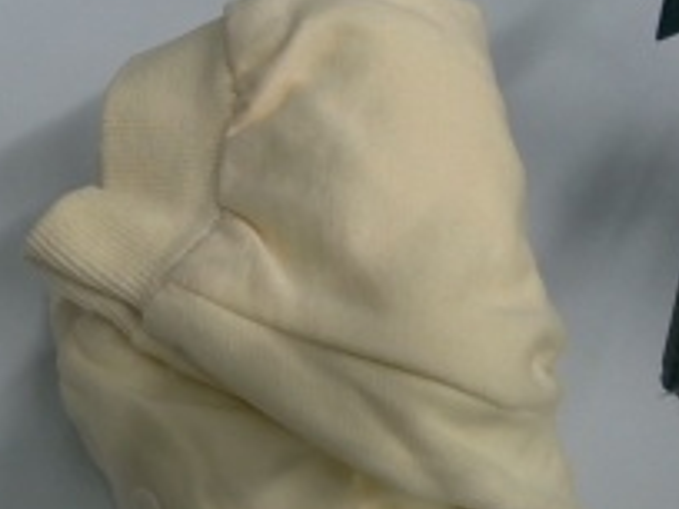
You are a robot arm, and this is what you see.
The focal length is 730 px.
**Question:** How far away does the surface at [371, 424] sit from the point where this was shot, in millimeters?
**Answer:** Approximately 142 millimeters.

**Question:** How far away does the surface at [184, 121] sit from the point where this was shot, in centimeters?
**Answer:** Approximately 17.6 centimeters.

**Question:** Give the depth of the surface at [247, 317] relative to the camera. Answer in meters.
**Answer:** Approximately 0.147 meters.

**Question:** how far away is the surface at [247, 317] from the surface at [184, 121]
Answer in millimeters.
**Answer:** Approximately 58 millimeters.

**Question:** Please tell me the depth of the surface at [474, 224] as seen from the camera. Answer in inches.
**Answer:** Approximately 6.3 inches.

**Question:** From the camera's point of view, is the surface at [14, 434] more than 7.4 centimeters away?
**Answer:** Yes.

